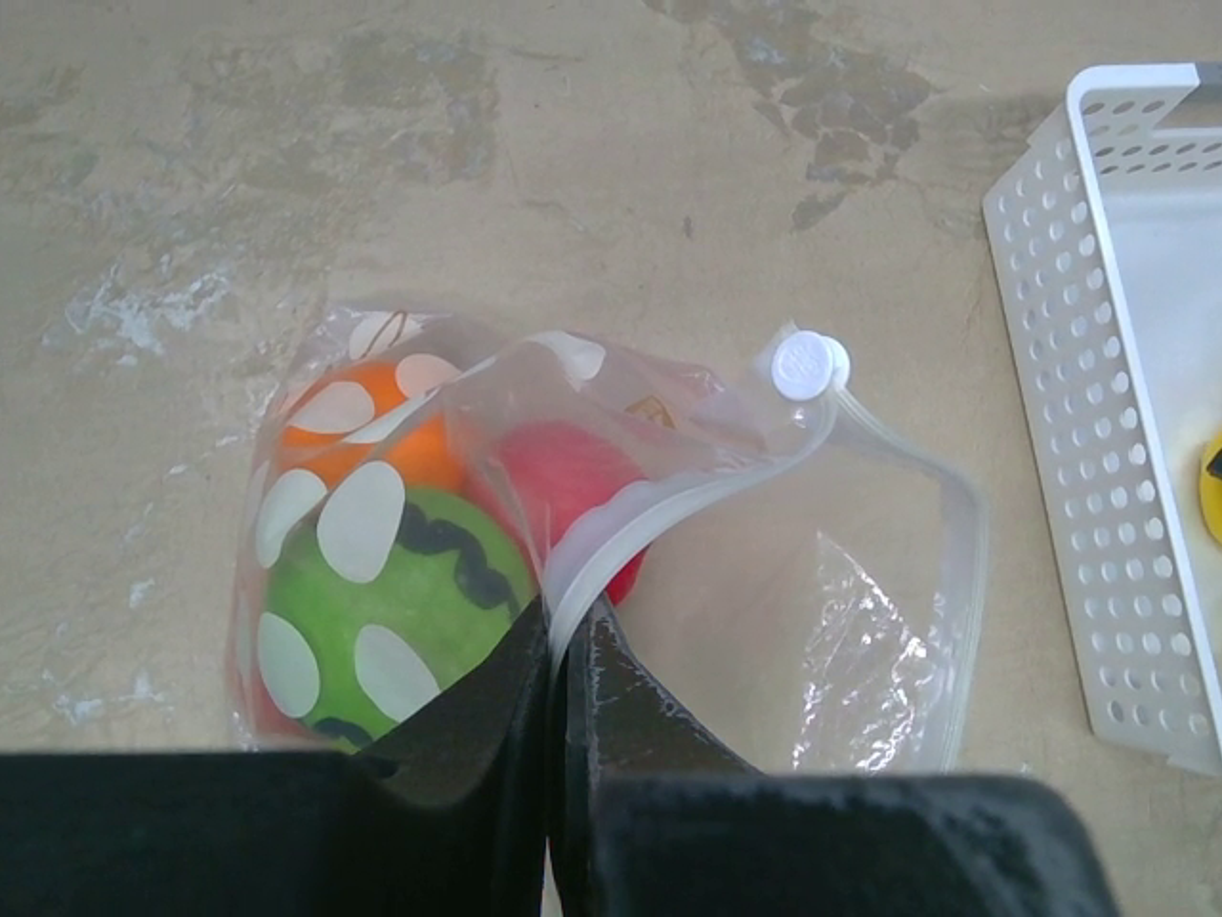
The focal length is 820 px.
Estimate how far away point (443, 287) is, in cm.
37.2
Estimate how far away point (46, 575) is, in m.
0.33
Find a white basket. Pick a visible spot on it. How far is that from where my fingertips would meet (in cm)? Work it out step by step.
Where the fingertips would meet: pixel (571, 600), depth ≈ 14.8 cm
White basket: pixel (1173, 230), depth ≈ 42.5 cm
Ahead = object depth - fingertip depth = 42.5 - 14.8 = 27.7 cm
Right of the fingertips ≈ 30.0 cm
Down from the fingertips ≈ -14.7 cm
Straight-line distance = sqrt(ahead^2 + right^2 + down^2) = sqrt(27.7^2 + 30.0^2 + (-14.7)^2) = 43.4 cm
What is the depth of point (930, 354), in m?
0.40
